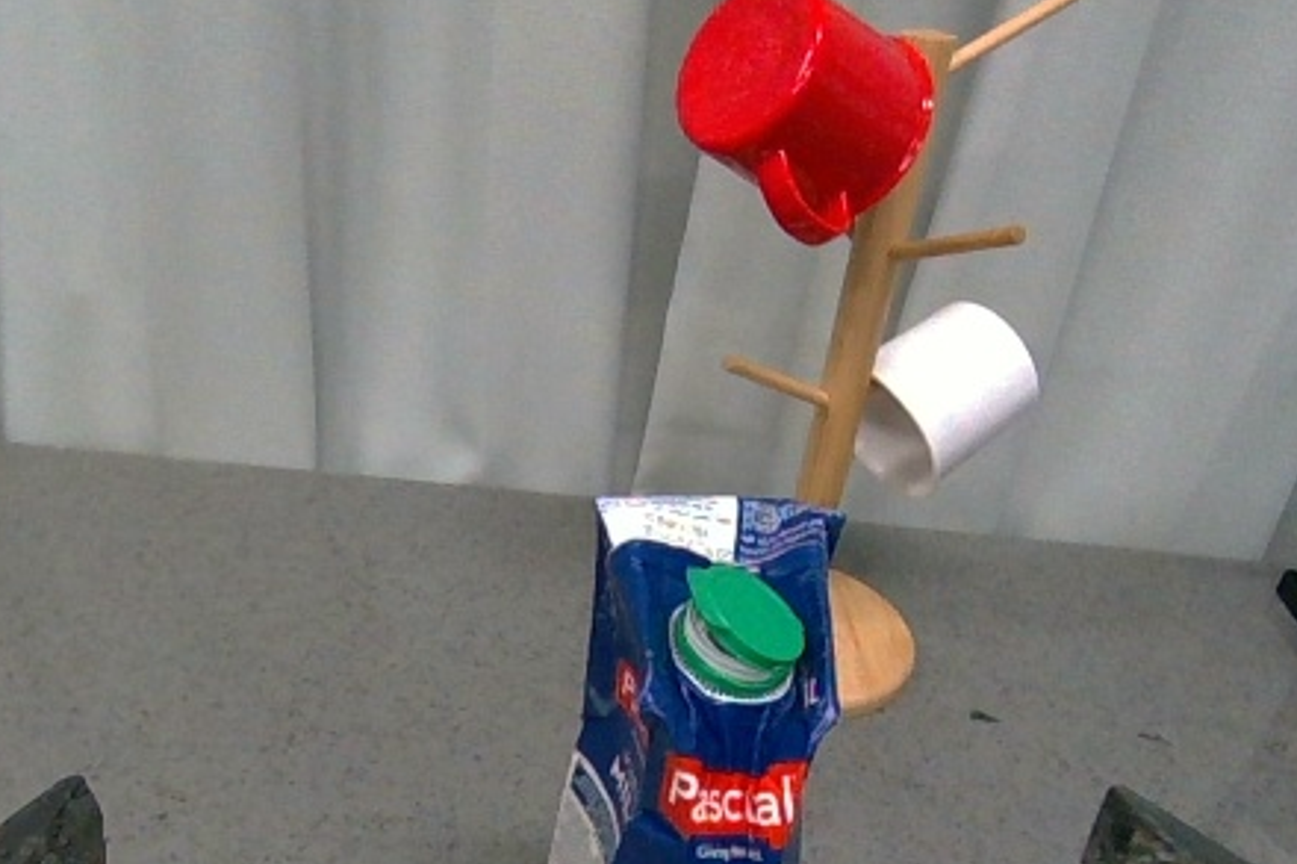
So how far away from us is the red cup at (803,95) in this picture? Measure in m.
0.405 m or so.
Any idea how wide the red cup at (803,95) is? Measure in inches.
About 3.6 in.
